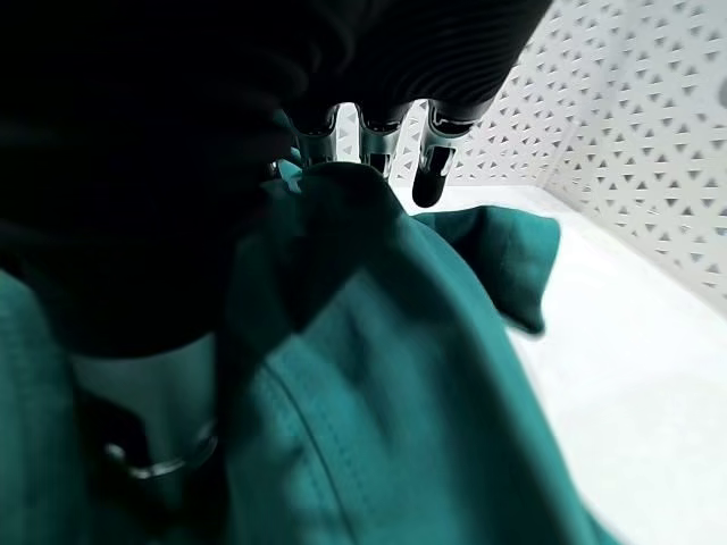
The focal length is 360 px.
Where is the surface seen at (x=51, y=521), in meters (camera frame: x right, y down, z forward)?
(-0.073, 0.058, 0.088)

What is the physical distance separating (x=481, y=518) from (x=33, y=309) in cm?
13.9

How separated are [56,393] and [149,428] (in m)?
0.054

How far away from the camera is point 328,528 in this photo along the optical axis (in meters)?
0.073

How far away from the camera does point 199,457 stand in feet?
0.275

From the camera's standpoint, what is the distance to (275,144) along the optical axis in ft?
0.213

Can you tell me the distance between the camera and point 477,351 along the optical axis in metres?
0.084

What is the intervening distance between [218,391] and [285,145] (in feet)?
0.185

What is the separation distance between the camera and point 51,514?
3.50 inches

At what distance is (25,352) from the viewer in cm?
11.0

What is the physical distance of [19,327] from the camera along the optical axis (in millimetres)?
112

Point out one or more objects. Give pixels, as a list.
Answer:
- teal laundry (398, 409)

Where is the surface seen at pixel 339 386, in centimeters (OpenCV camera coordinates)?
(-0.1, 2.3, 8.4)

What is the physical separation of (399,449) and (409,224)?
61 mm

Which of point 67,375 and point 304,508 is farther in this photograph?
point 67,375

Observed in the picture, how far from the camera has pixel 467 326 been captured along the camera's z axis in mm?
86

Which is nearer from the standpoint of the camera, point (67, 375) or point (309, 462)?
point (309, 462)
